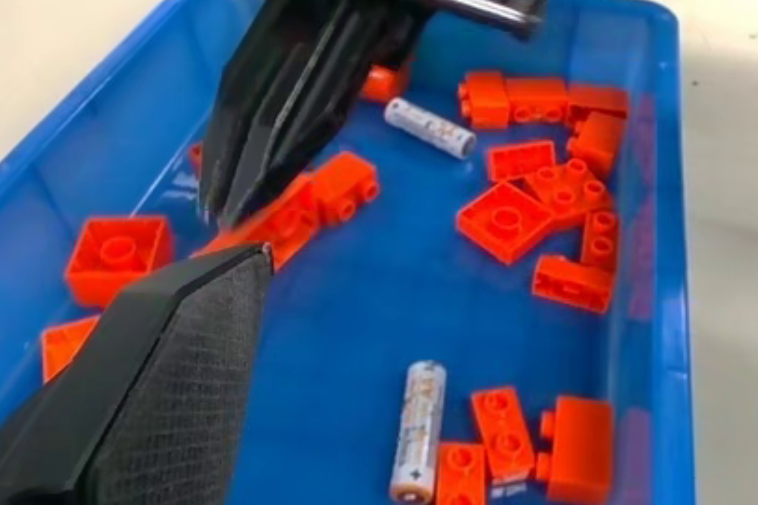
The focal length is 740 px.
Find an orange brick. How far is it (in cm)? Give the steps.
Location: (576, 472)
Opposite edges: (574, 397), (574, 504)
Span in the image = 504 − 397 = 107 px
Physical span ≈ 3.3 cm
Depth = focal length × physical span / span in the image = 740 × 3.3 / 107 = 22.8 cm
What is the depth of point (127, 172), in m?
0.303
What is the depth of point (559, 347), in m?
0.268
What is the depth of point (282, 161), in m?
0.214
